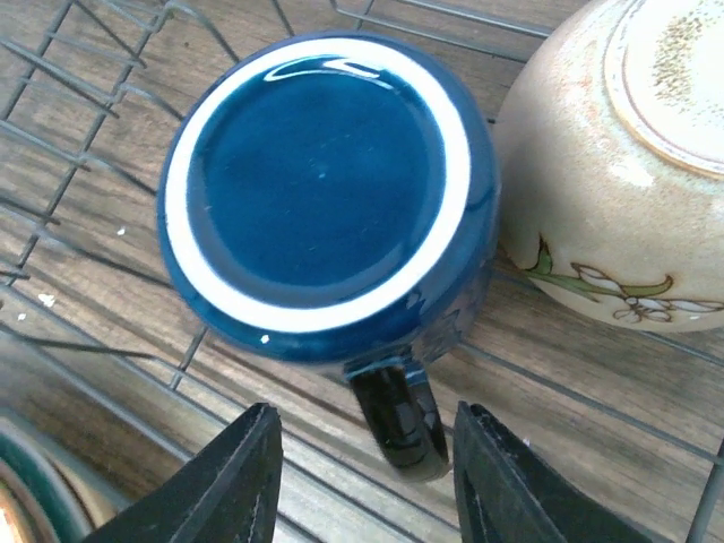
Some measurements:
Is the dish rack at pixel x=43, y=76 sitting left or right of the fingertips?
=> left
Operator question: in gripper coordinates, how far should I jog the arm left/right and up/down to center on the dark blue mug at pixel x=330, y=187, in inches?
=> left: 0.3 in, up: 1.9 in
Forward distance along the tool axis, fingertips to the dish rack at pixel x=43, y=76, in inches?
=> 8.3 in
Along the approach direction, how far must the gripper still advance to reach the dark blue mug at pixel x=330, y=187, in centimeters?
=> 2.4 cm
